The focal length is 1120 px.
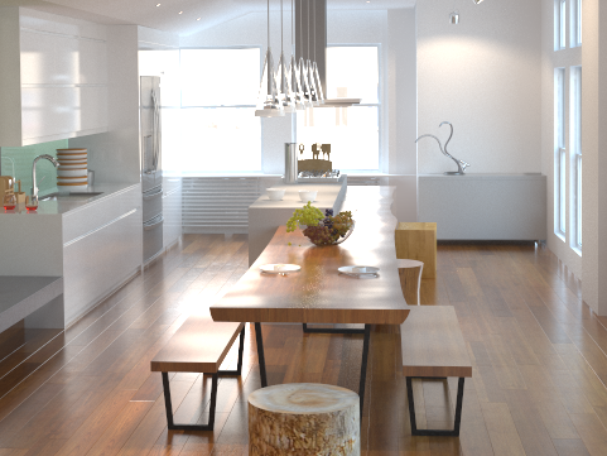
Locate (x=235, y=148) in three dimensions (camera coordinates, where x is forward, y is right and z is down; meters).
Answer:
(12.89, -0.79, -0.92)

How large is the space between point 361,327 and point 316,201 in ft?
3.35

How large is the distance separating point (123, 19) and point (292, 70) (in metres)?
2.91

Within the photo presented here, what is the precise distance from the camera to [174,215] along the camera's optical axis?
472 inches

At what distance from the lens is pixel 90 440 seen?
5445 millimetres

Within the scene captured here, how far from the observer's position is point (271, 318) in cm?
503

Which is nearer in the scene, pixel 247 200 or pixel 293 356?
pixel 293 356

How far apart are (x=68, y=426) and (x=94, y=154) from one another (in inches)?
195

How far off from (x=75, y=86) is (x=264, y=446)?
5314 millimetres

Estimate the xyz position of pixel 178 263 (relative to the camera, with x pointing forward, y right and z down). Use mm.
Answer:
(10764, -1201, 336)

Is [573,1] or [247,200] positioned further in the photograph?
[247,200]

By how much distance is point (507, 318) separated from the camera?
8.17 m

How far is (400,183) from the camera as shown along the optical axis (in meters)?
12.6

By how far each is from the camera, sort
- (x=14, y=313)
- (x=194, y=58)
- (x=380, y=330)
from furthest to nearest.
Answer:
1. (x=194, y=58)
2. (x=380, y=330)
3. (x=14, y=313)

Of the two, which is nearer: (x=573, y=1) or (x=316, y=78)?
(x=316, y=78)

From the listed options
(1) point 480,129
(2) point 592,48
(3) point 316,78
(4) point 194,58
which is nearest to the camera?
(2) point 592,48

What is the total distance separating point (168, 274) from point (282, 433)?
18.9ft

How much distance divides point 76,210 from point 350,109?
17.1 feet

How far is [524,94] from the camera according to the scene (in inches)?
470

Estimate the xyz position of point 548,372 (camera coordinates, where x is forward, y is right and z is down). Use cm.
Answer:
(670, 143, 83)

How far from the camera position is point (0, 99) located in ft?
25.4

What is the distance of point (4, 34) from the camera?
7.68 m

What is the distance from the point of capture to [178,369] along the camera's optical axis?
537 cm
